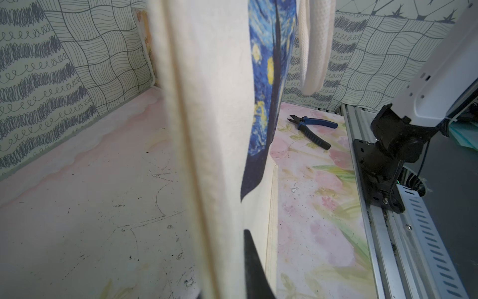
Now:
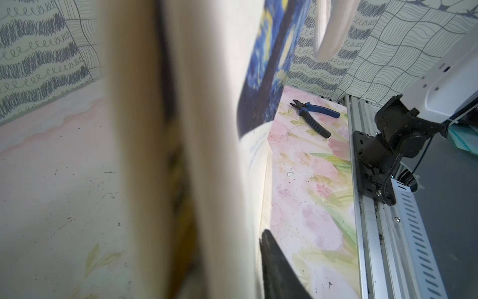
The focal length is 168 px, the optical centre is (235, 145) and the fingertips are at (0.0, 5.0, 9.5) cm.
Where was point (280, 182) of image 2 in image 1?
[285, 199]
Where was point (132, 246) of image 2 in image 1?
[145, 281]
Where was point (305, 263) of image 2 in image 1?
[319, 283]
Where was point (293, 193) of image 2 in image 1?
[299, 210]
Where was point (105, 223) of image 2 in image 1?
[117, 258]
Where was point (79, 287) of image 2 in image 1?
out of view
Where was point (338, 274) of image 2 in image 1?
[354, 291]
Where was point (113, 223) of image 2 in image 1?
[124, 257]
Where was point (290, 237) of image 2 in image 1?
[301, 256]
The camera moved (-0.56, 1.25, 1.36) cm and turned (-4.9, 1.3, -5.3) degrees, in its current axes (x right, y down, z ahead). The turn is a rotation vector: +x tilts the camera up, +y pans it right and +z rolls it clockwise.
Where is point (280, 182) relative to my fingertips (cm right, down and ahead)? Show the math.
Match in image 1: (285, 199)
Lens distortion: small
Corrected for the turn = (285, 199) rotated by (4.9, -1.3, 5.3) degrees = (275, 187)
Shift in x = 275 − 280 = -5 px, too small to triangulate
Depth by eye ≈ 34.6 cm
Right of the camera ≈ 9.2 cm
Down from the camera ≈ 7.2 cm
From the fingertips = (right, down, depth) − fingertips = (9.2, 7.2, 34.6) − (0.0, 5.0, 9.5) = (9.2, 2.2, 25.1) cm
If I closed now, would that point be between the fingertips? no
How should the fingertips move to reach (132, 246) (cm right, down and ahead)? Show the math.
Match in image 1: (145, 281)
Lens distortion: small
Corrected for the turn = (145, 281) rotated by (4.9, -1.3, 5.3) degrees = (135, 252)
Shift in y = 252 − 246 = 6 px, too small to triangulate
Depth by eye ≈ 24.3 cm
Right of the camera ≈ -14.9 cm
Down from the camera ≈ 13.7 cm
From the fingertips = (right, down, depth) − fingertips = (-14.9, 13.7, 24.3) − (0.0, 5.0, 9.5) = (-14.9, 8.7, 14.8) cm
If I closed now, would that point be between the fingertips? no
